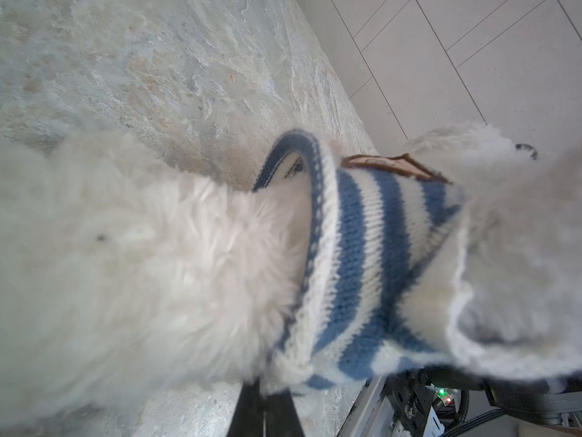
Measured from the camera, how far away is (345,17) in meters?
0.616

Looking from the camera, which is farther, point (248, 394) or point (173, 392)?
point (173, 392)

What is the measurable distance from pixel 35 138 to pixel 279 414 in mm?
236

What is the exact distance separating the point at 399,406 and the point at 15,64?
1.615ft

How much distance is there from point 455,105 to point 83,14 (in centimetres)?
61.9

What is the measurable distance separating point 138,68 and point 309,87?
1.040 ft

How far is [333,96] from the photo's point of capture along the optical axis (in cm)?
54.0

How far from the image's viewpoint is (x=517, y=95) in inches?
19.52

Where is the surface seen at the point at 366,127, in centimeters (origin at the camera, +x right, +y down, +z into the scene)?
(18.4, -20.9, 64.7)

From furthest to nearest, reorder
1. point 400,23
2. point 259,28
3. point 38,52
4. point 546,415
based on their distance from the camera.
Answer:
point 400,23 > point 259,28 > point 546,415 > point 38,52

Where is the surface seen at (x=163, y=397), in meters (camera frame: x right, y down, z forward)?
(-0.090, 0.118, 0.157)

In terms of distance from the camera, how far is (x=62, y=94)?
18.7cm

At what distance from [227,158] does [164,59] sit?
126 millimetres

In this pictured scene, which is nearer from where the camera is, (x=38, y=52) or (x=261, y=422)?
(x=261, y=422)

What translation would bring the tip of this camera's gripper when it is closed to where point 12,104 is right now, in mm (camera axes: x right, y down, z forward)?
(-194, -135, 71)

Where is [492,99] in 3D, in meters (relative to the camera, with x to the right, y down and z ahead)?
(0.371, -0.205, 0.514)

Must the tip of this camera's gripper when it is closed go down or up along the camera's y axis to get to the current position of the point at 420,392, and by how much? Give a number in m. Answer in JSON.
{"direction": "down", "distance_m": 0.159}

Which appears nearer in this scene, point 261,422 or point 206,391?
point 261,422

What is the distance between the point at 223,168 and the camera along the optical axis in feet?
0.889

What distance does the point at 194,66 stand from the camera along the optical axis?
11.81 inches

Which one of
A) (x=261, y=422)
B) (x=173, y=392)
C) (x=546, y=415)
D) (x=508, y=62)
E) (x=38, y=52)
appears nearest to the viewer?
(x=261, y=422)

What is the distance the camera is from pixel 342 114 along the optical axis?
0.536 metres

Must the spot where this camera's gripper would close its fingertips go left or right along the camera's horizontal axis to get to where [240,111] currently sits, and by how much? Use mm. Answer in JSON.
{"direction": "left", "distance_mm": 58}

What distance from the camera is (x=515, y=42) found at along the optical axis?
482mm

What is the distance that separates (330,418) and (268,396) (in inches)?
9.08

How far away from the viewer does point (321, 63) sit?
565mm

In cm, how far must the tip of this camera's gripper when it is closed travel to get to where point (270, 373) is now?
2.2
